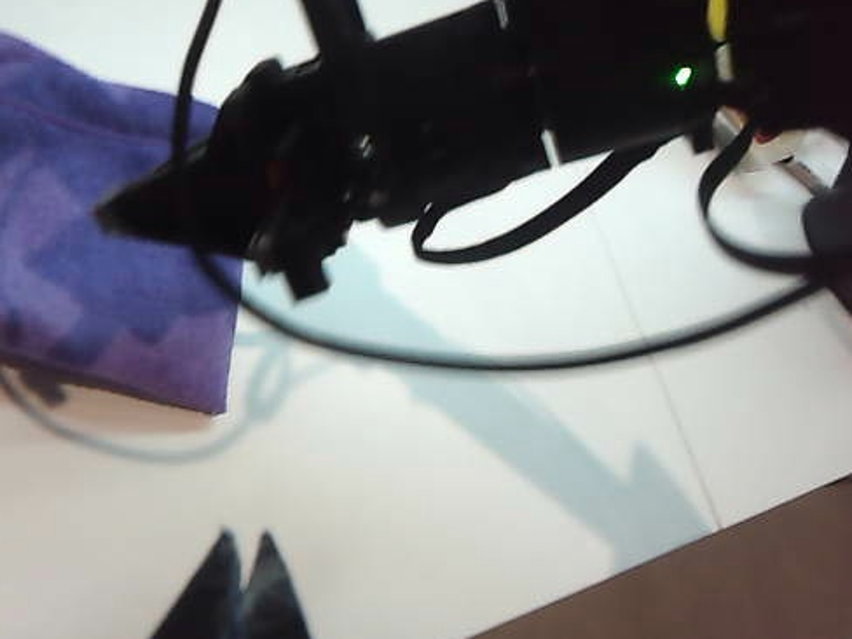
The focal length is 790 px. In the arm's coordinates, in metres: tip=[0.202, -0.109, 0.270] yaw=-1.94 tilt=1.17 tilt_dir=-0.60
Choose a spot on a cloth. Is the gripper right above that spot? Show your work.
Cloth: at (6, 274)
Going straight down, the gripper lands: below the picture
Offset right in the picture: about -0.021 m
Offset up in the picture: about 0.151 m
Picture right, in the arm's axes = (cos(yaw), sin(yaw)) = (cos(-1.94), sin(-1.94)) = (-0.361, -0.933)
Picture up, in the arm's axes = (-sin(yaw), cos(yaw)) = (0.933, -0.361)
Move = offset right * picture right + offset up * picture up = -0.021 * (-0.361, -0.933) + 0.151 * (0.933, -0.361) = (0.148, -0.035) m
Goal = tip + move = (0.202, -0.109) + (0.148, -0.035) = (0.350, -0.144) m
Length of the move = sqrt(0.148^2 + (-0.035)^2) = 0.152 m
Lined up (within 0.02 m)? 0.152 >= 0.02, so no
